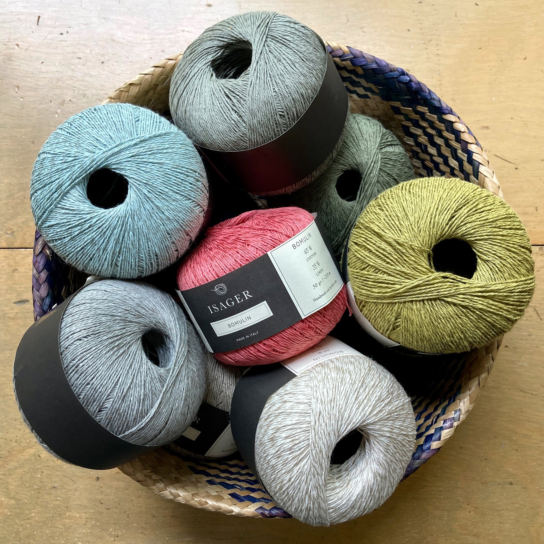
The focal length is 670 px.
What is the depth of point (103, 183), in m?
0.306
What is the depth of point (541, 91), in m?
0.378
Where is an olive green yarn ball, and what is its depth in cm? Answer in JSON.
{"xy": [428, 285], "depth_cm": 27.1}
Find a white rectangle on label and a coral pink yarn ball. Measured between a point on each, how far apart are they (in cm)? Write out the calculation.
White rectangle on label: pixel (307, 270), depth ≈ 29.4 cm
Coral pink yarn ball: pixel (246, 250), depth ≈ 29.4 cm
Offset across the image ≈ 2.8 cm
Depth offset = 29.4 - 29.4 = 0.0 cm
Distance = √(offset across the image² + depth offset²) = √(2.8² + 0.0²) = 2.8 cm
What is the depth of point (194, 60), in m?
0.302
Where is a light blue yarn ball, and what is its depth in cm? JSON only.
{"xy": [146, 198], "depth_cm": 27.6}
